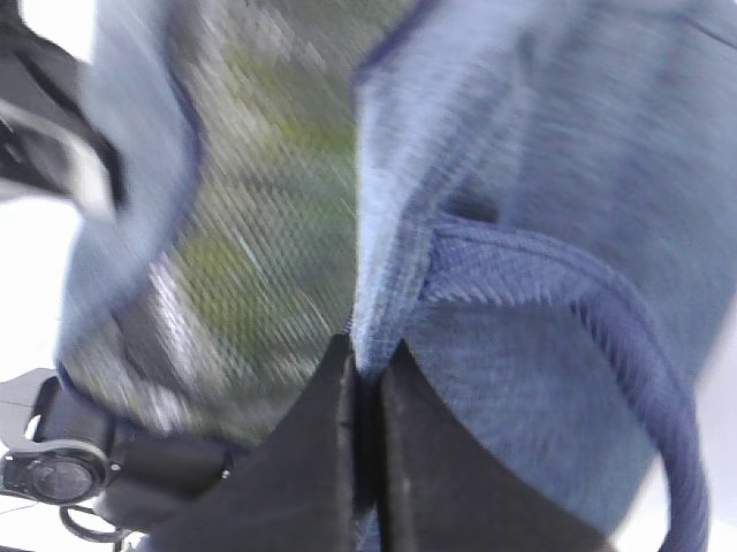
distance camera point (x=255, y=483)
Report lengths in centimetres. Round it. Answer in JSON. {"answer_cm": 7}
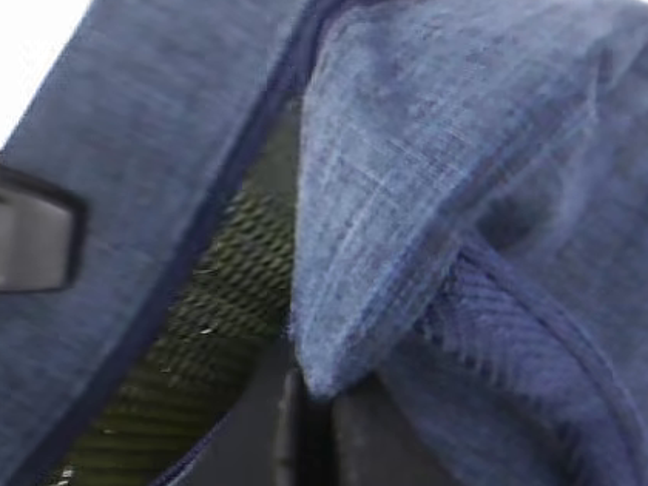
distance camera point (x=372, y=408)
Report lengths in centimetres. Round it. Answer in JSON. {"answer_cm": 10}
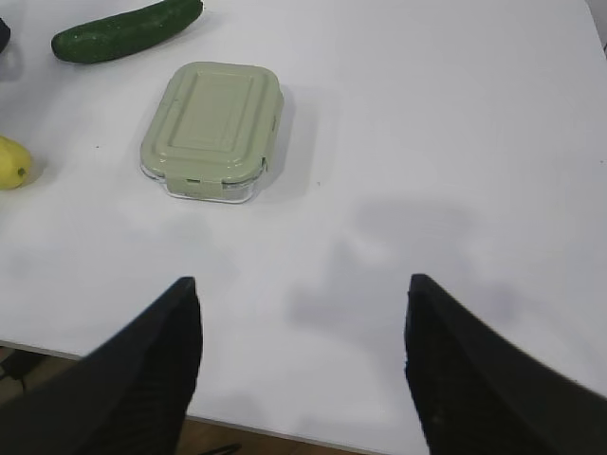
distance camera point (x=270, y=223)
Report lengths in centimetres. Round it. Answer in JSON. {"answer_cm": 41}
